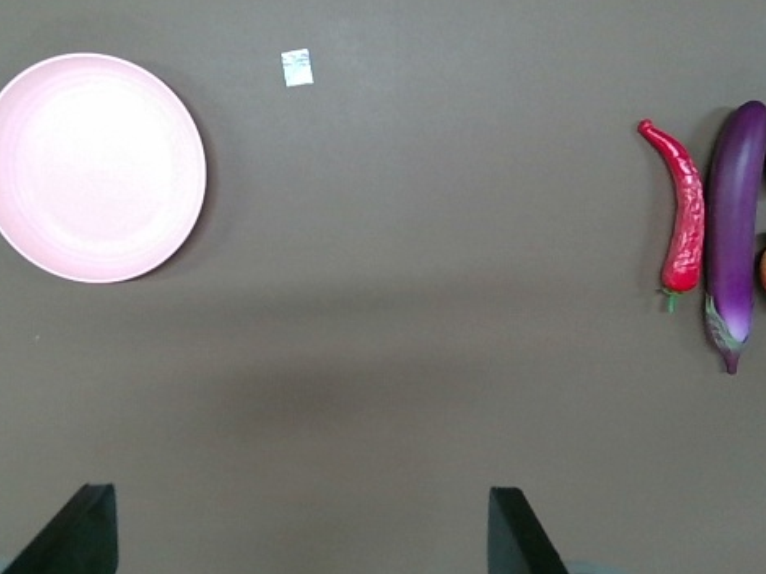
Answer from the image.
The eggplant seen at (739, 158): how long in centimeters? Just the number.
22.5
